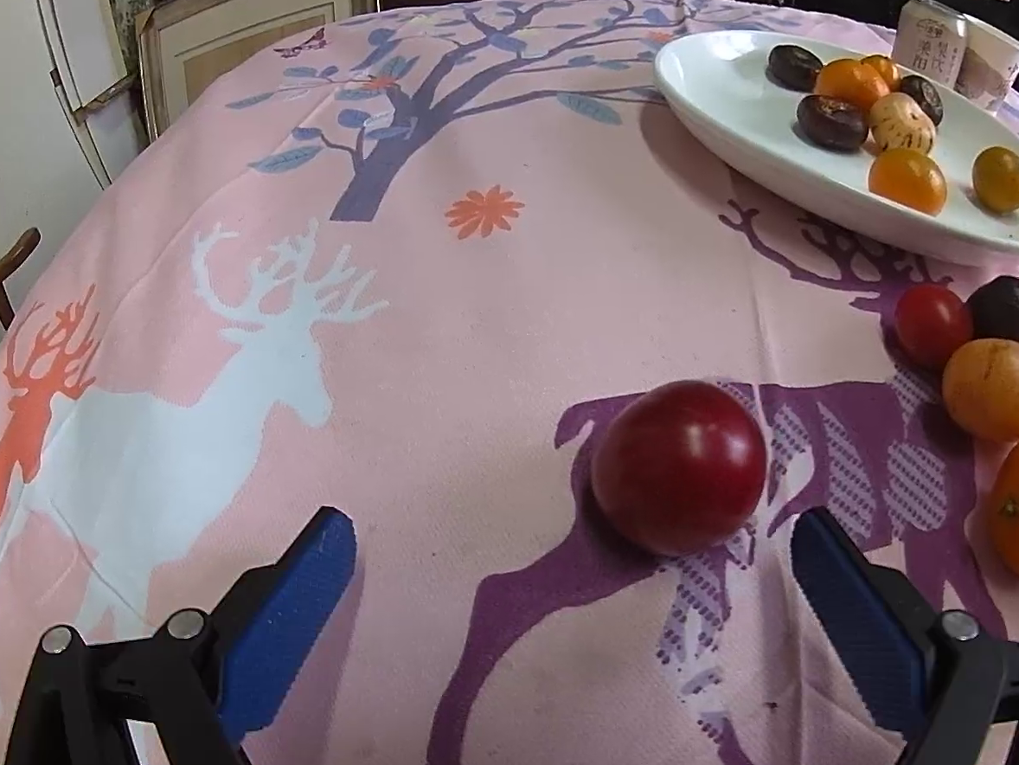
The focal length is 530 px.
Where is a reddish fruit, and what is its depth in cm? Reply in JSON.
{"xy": [682, 460], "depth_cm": 10.6}
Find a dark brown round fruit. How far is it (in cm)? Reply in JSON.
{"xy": [836, 125], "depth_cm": 23.5}
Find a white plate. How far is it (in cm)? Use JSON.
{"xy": [715, 81], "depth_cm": 28.7}
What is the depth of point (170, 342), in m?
0.160
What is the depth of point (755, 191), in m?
0.227
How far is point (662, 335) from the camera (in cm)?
17.1
